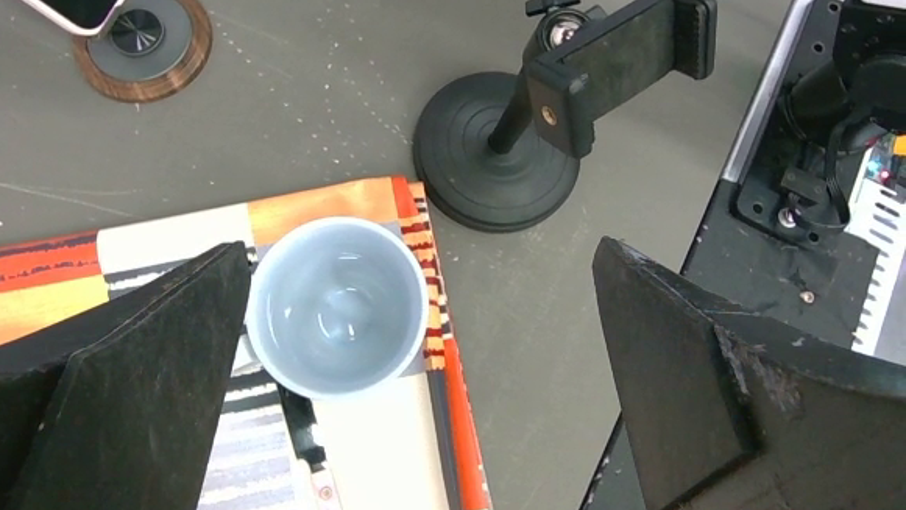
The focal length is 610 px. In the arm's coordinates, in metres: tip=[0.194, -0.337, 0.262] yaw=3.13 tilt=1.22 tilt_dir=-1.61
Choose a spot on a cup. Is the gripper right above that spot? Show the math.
Cup: at (336, 322)
Spot straight below the gripper: (406, 328)
Offset right in the picture ≈ -0.040 m
Offset up in the picture ≈ 0.011 m
Picture right, in the arm's axes = (cos(yaw), sin(yaw)) = (cos(3.13), sin(3.13)) = (-1.000, 0.012)
Picture up, in the arm's axes = (-sin(yaw), cos(yaw)) = (-0.012, -1.000)
Move = offset right × picture right + offset up × picture up = -0.040 × (-1.000, 0.012) + 0.011 × (-0.012, -1.000) = (0.040, -0.011) m
Goal = tip + move = (0.194, -0.337) + (0.040, -0.011) = (0.234, -0.348) m
Distance to move = √(0.040² + (-0.011)²) = 0.041 m
Lined up (within 0.02 m)? 0.041 ≥ 0.02, so no
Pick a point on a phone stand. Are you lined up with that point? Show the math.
Phone stand: at (498, 173)
Spot straight below the gripper: (406, 328)
Offset right in the picture ≈ 0.060 m
Offset up in the picture ≈ 0.105 m
Picture right, in the arm's axes = (cos(yaw), sin(yaw)) = (cos(3.13), sin(3.13)) = (-1.000, 0.012)
Picture up, in the arm's axes = (-sin(yaw), cos(yaw)) = (-0.012, -1.000)
Move = offset right × picture right + offset up × picture up = 0.060 × (-1.000, 0.012) + 0.105 × (-0.012, -1.000) = (-0.061, -0.104) m
Goal = tip + move = (0.194, -0.337) + (-0.061, -0.104) = (0.133, -0.441) m
Distance to move = √((-0.061)² + (-0.104)²) = 0.121 m
Lined up (within 0.02 m)? 0.121 ≥ 0.02, so no
